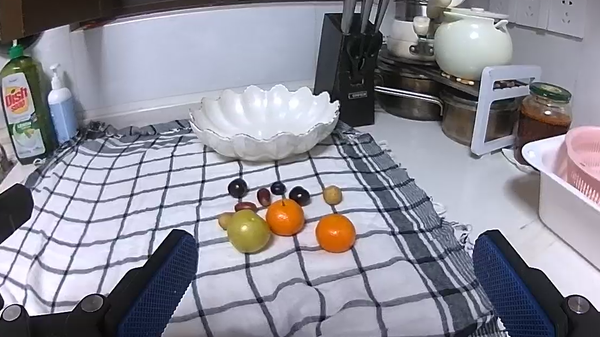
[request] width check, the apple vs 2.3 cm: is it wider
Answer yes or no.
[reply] Yes
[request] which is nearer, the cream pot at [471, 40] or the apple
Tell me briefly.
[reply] The apple is in front.
